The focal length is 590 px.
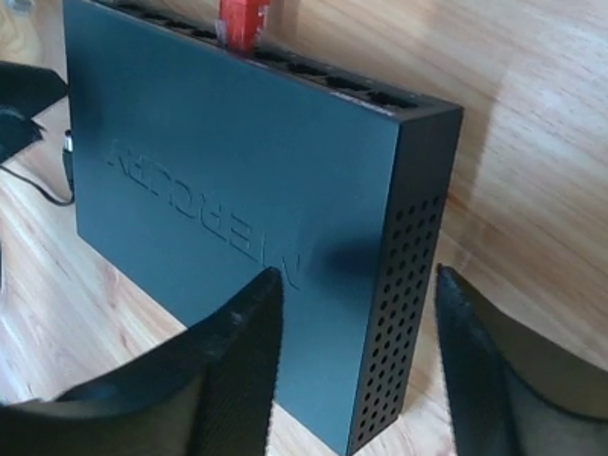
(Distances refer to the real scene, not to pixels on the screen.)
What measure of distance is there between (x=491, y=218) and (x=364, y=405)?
62 millimetres

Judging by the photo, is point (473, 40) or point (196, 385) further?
point (473, 40)

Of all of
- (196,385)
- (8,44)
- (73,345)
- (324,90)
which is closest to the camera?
(196,385)

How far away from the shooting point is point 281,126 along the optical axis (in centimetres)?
14.9

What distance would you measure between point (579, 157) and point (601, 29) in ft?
0.086

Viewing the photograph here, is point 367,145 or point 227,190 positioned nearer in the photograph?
point 367,145

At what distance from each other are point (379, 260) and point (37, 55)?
0.251m

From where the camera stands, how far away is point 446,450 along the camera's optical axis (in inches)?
6.77

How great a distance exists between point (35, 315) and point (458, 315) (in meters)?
0.382

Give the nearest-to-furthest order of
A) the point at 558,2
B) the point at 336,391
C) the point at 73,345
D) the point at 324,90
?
1. the point at 558,2
2. the point at 324,90
3. the point at 336,391
4. the point at 73,345

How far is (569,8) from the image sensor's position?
0.368 feet

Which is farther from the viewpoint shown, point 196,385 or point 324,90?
point 324,90

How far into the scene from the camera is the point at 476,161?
13.8 cm

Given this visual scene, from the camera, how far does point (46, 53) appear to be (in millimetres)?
301

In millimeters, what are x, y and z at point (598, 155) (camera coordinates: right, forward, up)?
(61, 116, 15)

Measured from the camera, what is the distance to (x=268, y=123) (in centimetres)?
15.2

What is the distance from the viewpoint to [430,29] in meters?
0.137

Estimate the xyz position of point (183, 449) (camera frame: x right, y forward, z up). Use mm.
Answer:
(-13, 66, -24)

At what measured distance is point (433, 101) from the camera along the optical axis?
0.454ft

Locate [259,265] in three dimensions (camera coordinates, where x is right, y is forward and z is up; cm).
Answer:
(-1.2, 17.1, -1.0)

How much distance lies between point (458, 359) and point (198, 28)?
13.6 cm

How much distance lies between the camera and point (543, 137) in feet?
0.407

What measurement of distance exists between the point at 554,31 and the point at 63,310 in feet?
1.136
